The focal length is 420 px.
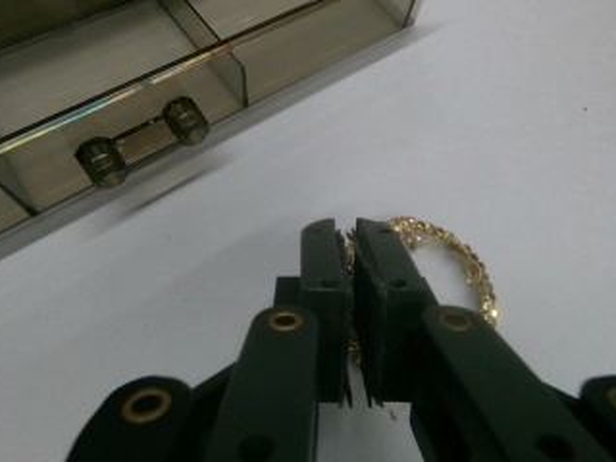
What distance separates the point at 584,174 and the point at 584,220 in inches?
0.73

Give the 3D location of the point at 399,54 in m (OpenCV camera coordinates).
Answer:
(0.035, -0.067, 0.159)

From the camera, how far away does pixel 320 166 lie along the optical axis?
13.6 centimetres

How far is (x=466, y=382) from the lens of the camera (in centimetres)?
5.6

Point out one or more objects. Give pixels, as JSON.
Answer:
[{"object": "bracelet", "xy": [466, 260]}]

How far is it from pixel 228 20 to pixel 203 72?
0.059 metres

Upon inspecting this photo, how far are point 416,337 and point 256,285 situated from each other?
5.5 cm

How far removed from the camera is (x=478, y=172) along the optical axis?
13.9cm

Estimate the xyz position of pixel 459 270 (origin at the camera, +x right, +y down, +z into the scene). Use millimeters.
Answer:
(44, 12, 123)

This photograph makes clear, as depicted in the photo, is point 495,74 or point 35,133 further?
point 495,74

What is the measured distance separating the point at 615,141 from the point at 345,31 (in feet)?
0.338

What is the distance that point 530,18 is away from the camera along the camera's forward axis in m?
0.174

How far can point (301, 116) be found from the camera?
0.471 feet

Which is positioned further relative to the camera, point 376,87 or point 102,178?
point 376,87

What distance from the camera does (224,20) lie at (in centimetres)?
15.9

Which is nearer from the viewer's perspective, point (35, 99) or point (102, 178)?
point (102, 178)

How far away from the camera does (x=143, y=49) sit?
149 mm

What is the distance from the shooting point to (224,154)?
135 mm
